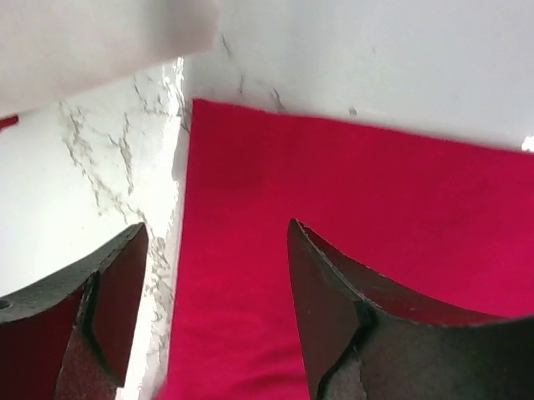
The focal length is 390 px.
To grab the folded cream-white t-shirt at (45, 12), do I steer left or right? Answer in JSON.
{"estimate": "left"}

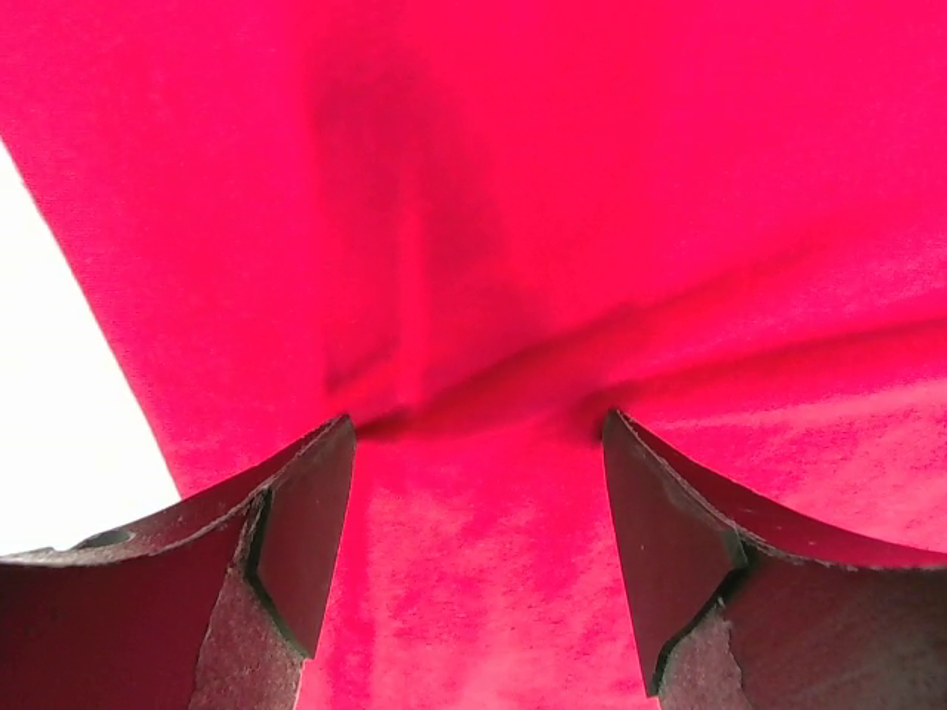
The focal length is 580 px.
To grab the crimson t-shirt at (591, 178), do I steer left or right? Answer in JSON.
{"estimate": "right"}

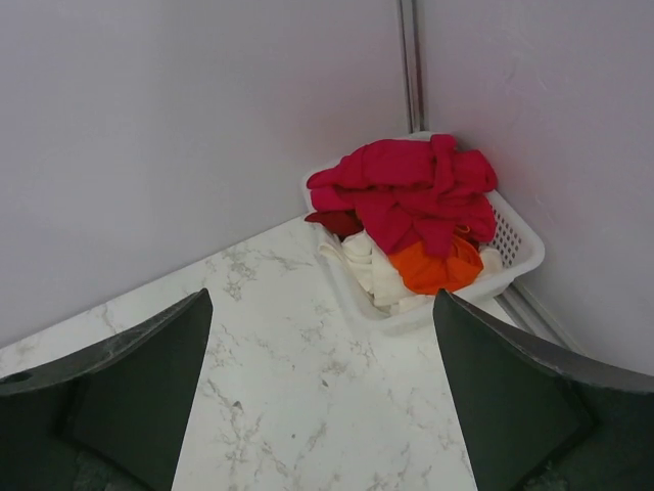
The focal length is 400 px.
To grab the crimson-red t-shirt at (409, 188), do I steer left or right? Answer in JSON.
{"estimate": "right"}

